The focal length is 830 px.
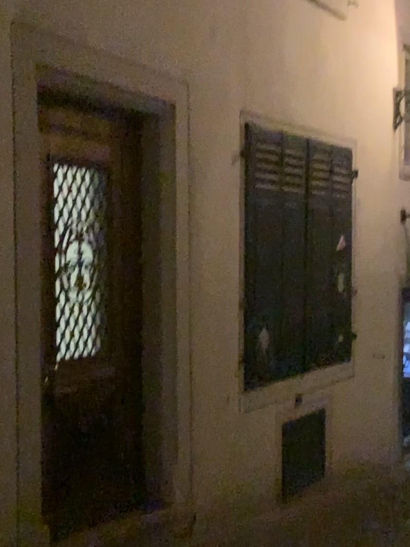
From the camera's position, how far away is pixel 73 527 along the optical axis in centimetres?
476

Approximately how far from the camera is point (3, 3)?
401 centimetres

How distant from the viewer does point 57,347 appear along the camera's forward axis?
4833mm

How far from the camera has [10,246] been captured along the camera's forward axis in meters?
4.12
